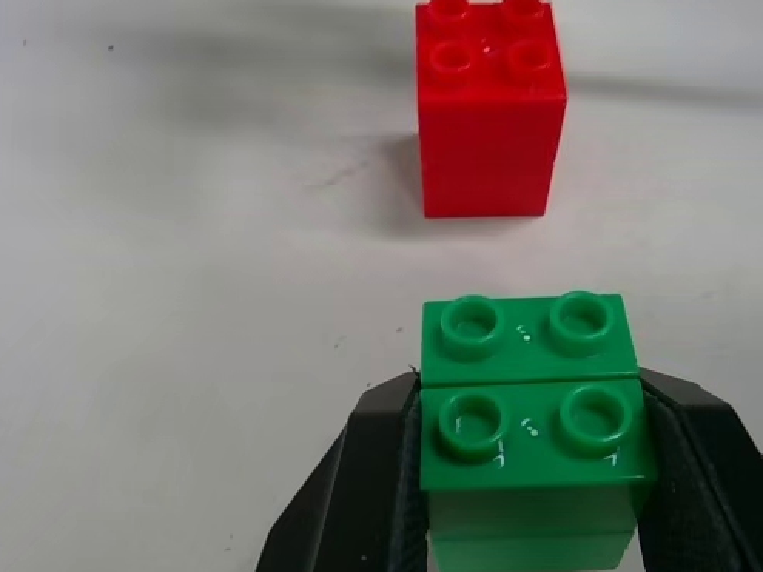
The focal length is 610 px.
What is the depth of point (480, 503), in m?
0.08
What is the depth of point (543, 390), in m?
0.09
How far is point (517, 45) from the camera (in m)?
0.12
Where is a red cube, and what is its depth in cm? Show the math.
Pixel: (489, 68)
Endpoints: (418, 104), (564, 104)
Size in the image = 564 - 418 = 146 px
Real size ≈ 2.9 cm
Distance = focal length * real size / size in the image = 610 * 2.9 / 146 = 12.1 cm
